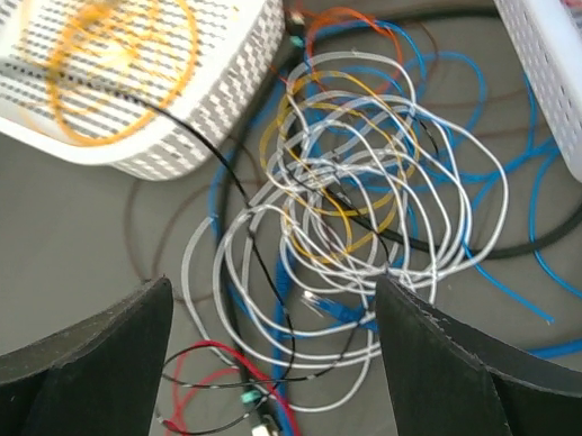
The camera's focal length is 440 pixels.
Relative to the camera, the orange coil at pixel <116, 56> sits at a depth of 41.5 centimeters.
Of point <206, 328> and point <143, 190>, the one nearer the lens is point <206, 328>.
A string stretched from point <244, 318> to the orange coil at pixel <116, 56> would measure 28.3 centimeters.
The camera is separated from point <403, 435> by 11.6 centimeters.
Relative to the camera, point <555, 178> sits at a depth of 28.7 centimeters.
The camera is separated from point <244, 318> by 30.1 centimeters.
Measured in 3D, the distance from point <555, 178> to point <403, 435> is 23.7 centimeters.
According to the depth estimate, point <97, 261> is 34.7 centimeters from the camera.
